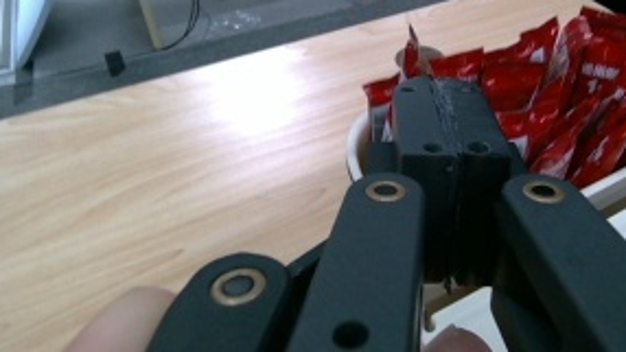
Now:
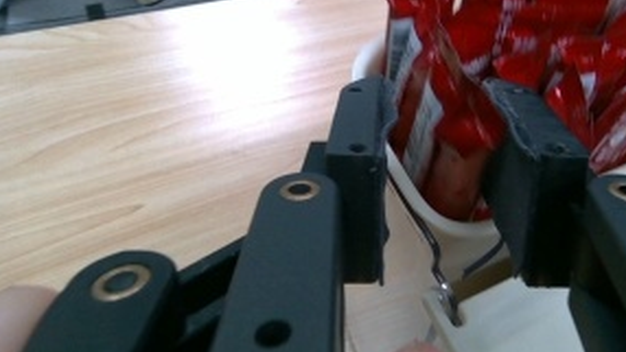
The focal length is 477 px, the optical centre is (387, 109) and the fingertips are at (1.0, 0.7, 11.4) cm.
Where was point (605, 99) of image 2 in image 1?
[533, 156]
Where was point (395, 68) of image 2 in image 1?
[378, 138]
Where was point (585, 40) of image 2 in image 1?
[516, 112]
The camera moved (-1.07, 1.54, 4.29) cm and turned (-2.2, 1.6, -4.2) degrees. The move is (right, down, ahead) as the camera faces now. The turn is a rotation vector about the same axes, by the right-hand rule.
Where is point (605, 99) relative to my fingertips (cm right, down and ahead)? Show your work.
In image 1: (533, 156)
Lens distortion: small
Corrected for the turn = (533, 156) rotated by (2.2, -1.6, 4.2) degrees = (515, 147)
Parallax in x = 515 - 605 = -90 px
Pixels from centre = 515 - 387 = 128 px
Depth = (focal length * move right - pixels from centre * move ahead) / parallax = (477 * (-1.07) - 128 * 4.29) / (-90) = (-510.39 - 549.12) / (-90) = -1059.51 / (-90) = 11.8 cm
Right of the camera = (x - centre x) * depth / focal length = (605 - 387) * 11.8 / 477 = 5.4 cm
Down from the camera = (y - centre y) * depth / focal length = (99 - 109) * 11.8 / 477 = -0.2 cm
Offset = (right, down, depth) - fingertips = (5.4, -0.2, 11.8) - (1.0, 0.7, 11.4) = (4.4, -0.9, 0.4) cm
Is that point where the fingertips would close? maybe
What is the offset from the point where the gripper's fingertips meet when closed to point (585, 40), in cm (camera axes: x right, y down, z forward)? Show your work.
In image 1: (516, 112)
Lens distortion: small
Corrected for the turn = (516, 112) rotated by (2.2, -1.6, 4.2) degrees = (502, 103)
Parallax in x = 502 - 585 = -83 px
Pixels from centre = 502 - 387 = 115 px
Depth = (focal length * move right - pixels from centre * move ahead) / parallax = (477 * (-1.07) - 115 * 4.29) / (-83) = (-510.39 - 493.35) / (-83) = -1003.74 / (-83) = 12.1 cm
Right of the camera = (x - centre x) * depth / focal length = (585 - 387) * 12.1 / 477 = 5.0 cm
Down from the camera = (y - centre y) * depth / focal length = (40 - 109) * 12.1 / 477 = -1.8 cm
Offset = (right, down, depth) - fingertips = (5.0, -1.8, 12.1) - (1.0, 0.7, 11.4) = (4.0, -2.5, 0.7) cm
Is that point where the fingertips would close? no
